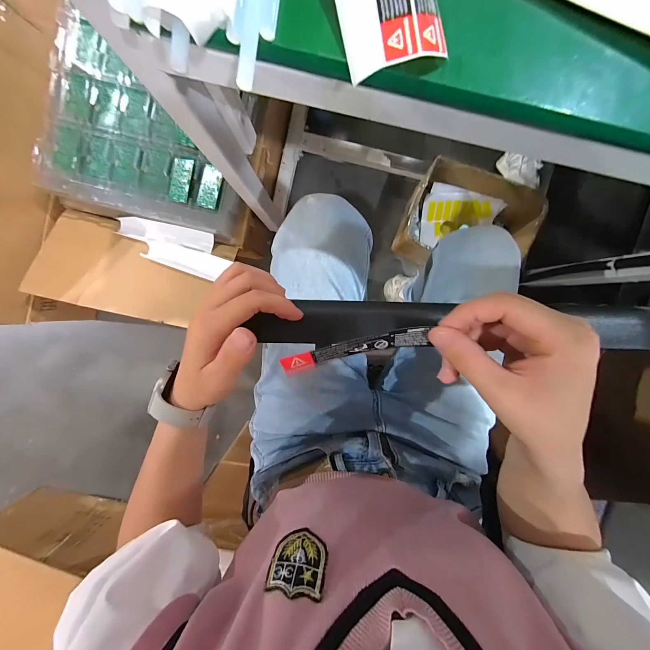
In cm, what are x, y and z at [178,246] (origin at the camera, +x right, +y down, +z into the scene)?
(-38.0, -20.3, 76.8)

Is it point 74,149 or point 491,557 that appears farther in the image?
point 74,149

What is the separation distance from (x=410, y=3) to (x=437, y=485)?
18.00 inches

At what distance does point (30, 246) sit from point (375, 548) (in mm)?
1024

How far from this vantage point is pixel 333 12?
206 mm

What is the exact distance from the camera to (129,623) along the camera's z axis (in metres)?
0.191

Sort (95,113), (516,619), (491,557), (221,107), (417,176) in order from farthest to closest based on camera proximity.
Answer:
1. (417,176)
2. (95,113)
3. (221,107)
4. (491,557)
5. (516,619)

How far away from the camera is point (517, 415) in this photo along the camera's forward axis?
18.1 centimetres

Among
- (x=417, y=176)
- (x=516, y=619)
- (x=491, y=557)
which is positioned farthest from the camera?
(x=417, y=176)

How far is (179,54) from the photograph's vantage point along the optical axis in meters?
0.209

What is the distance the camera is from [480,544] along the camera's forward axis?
25.0cm

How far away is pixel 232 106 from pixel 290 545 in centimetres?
50.2

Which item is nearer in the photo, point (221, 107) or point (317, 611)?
point (317, 611)

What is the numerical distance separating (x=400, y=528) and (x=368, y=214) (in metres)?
0.945

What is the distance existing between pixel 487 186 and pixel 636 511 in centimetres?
128.7

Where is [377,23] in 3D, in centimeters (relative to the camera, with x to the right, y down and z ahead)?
(3.5, -19.8, 19.4)

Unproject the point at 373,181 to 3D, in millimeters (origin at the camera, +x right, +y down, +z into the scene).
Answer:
(165, -486, 999)

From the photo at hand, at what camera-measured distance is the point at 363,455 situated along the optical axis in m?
0.380

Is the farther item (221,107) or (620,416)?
(620,416)

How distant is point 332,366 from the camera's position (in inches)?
16.86

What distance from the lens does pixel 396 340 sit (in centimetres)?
21.1

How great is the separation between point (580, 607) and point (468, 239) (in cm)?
40.4

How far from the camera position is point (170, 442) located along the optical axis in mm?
270
